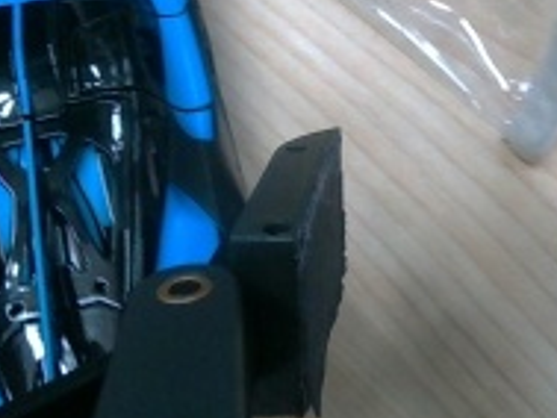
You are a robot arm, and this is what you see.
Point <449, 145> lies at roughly 14.7cm from the camera.
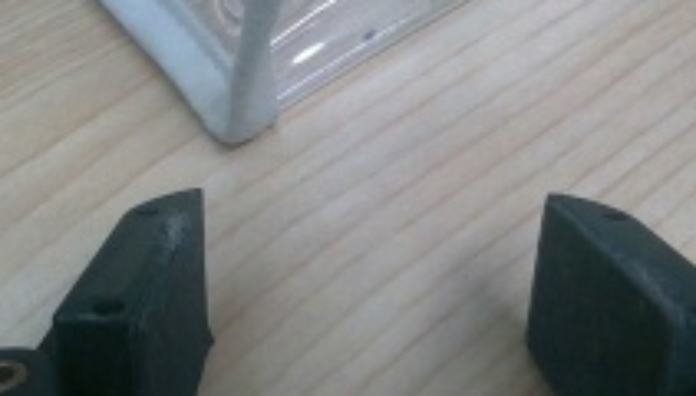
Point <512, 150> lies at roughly 12.7cm from the camera.
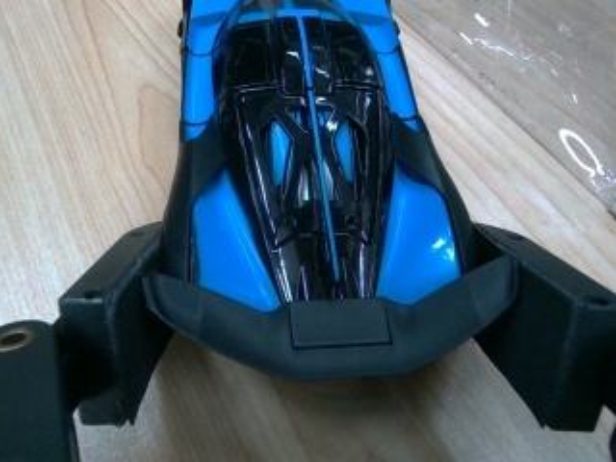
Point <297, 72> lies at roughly 8.5cm from the camera.
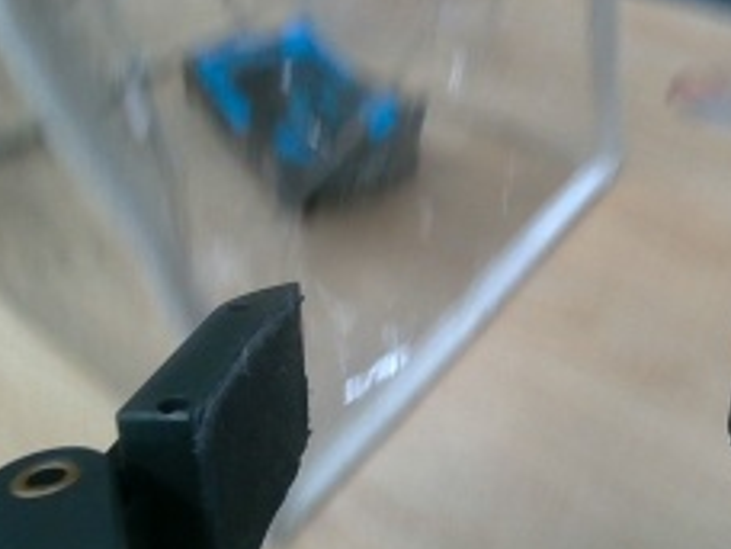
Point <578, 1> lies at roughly 40.7cm from the camera.
